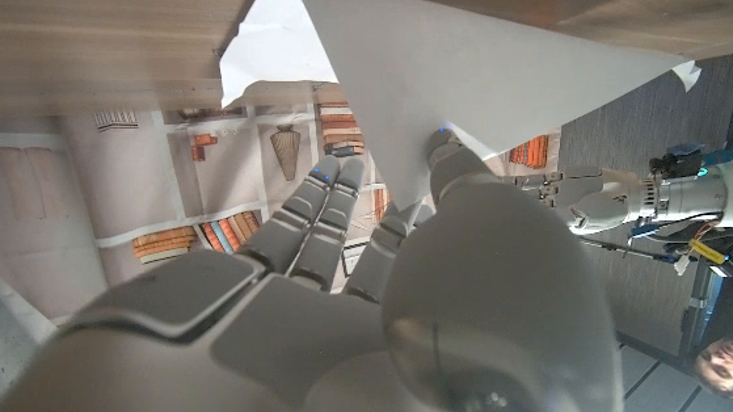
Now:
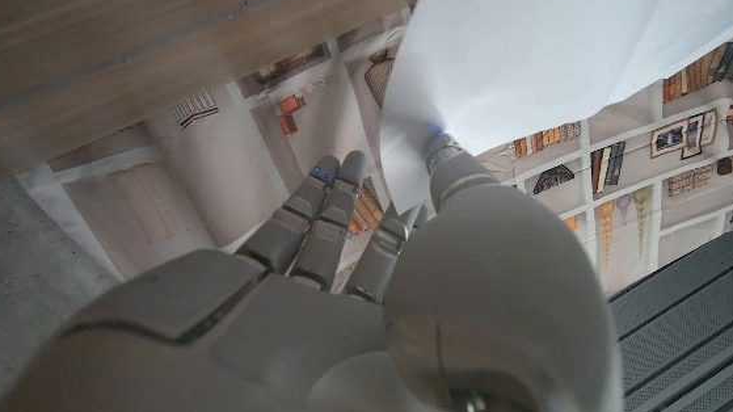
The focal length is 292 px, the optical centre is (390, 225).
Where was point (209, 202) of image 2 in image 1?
[101, 196]
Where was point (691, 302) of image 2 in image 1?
hidden
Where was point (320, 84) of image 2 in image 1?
[233, 132]
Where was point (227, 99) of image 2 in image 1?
[149, 120]
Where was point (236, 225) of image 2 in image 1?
[123, 221]
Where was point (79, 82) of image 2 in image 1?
[51, 94]
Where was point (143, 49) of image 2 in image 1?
[112, 91]
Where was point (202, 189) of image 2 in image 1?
[98, 184]
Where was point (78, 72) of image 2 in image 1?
[58, 92]
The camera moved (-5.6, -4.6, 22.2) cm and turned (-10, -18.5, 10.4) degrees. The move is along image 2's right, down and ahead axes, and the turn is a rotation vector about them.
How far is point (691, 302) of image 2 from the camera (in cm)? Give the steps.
Match in image 1: hidden, so can't triangulate
Depth ≈ 150.4 cm
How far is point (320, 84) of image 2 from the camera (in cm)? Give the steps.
Match in image 1: (233, 132)
Lens distortion: small, but non-square pixels can throw off triangulation
Depth ≈ 54.1 cm
